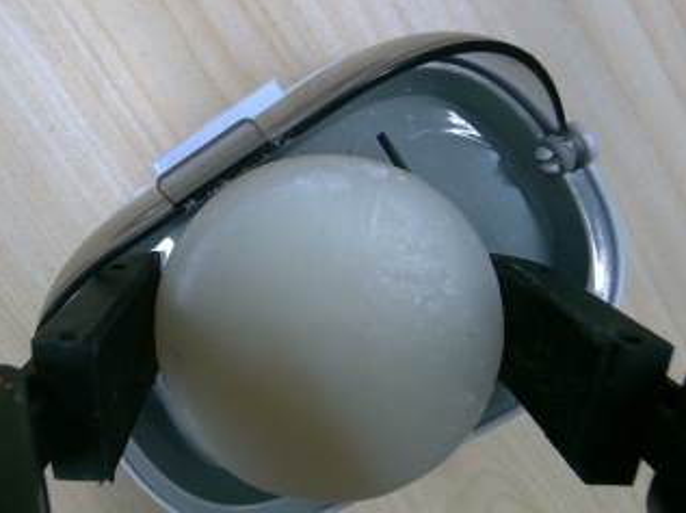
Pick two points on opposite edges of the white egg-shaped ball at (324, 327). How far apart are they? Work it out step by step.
Physical size ≈ 6.0 cm
Edge pixels: (156, 327), (503, 327)
Size in pixels = 503 − 156 = 347 px
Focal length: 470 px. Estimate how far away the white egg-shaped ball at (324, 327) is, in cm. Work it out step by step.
Depth = focal length × physical size ÷ size in pixels = 470 × 6.0 ÷ 347 = 8.1 cm
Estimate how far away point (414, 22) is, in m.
0.138
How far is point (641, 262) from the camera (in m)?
0.152
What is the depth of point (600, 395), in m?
0.066
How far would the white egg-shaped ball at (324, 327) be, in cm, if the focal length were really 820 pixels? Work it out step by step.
Depth = focal length × physical size ÷ size in pixels = 820 × 6.0 ÷ 347 = 14.2 cm
